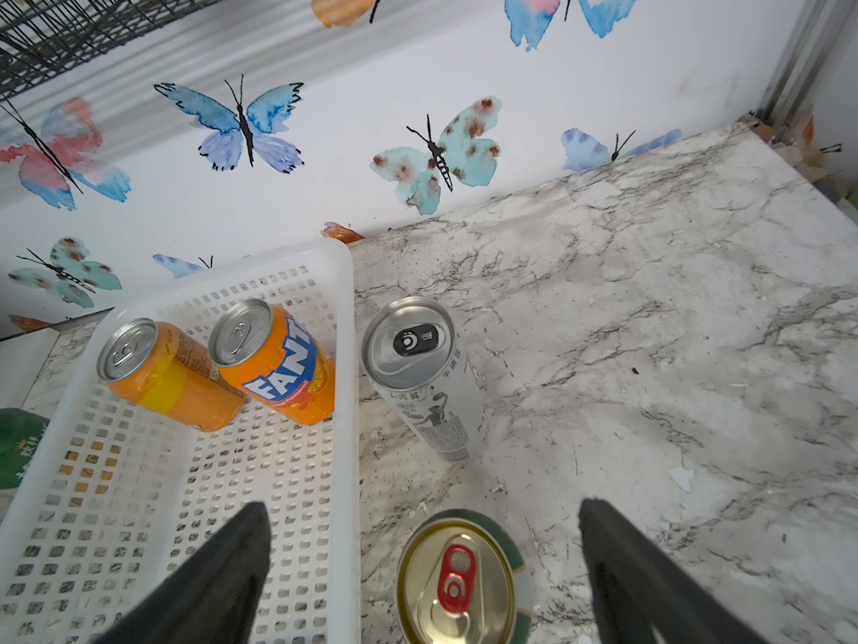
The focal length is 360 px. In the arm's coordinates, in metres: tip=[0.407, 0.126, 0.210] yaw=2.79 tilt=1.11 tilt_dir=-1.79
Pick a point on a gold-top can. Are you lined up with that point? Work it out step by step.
Gold-top can: pixel (455, 580)
Where the gripper would land if lowered vertically: (469, 557)
Offset right in the picture ≈ -0.007 m
Offset up in the picture ≈ -0.008 m
Picture right, in the arm's axes = (cos(yaw), sin(yaw)) = (cos(2.79), sin(2.79)) = (-0.939, 0.344)
Picture up, in the arm's axes = (-sin(yaw), cos(yaw)) = (-0.344, -0.939)
Move = offset right * picture right + offset up * picture up = -0.007 * (-0.939, 0.344) + (-0.008) * (-0.344, -0.939) = (0.009, 0.005) m
New position = tip + move = (0.407, 0.126) + (0.009, 0.005) = (0.416, 0.131) m
Distance to move = sqrt(0.009^2 + 0.005^2) = 0.010 m
Lined up (within 0.02 m)? 0.010 < 0.02, so yes
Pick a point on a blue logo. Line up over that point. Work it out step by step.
Blue logo: pixel (282, 373)
Where the gripper would land if lowered vertically: (469, 557)
Offset right in the picture ≈ -0.132 m
Offset up in the picture ≈ 0.112 m
Picture right, in the arm's axes = (cos(yaw), sin(yaw)) = (cos(2.79), sin(2.79)) = (-0.939, 0.344)
Picture up, in the arm's axes = (-sin(yaw), cos(yaw)) = (-0.344, -0.939)
Move = offset right * picture right + offset up * picture up = -0.132 * (-0.939, 0.344) + 0.112 * (-0.344, -0.939) = (0.085, -0.151) m
New position = tip + move = (0.407, 0.126) + (0.085, -0.151) = (0.492, -0.025) m
Distance to move = sqrt(0.085^2 + (-0.151)^2) = 0.173 m
Lined up before the move (within 0.02 m)? 0.173 >= 0.02, so no
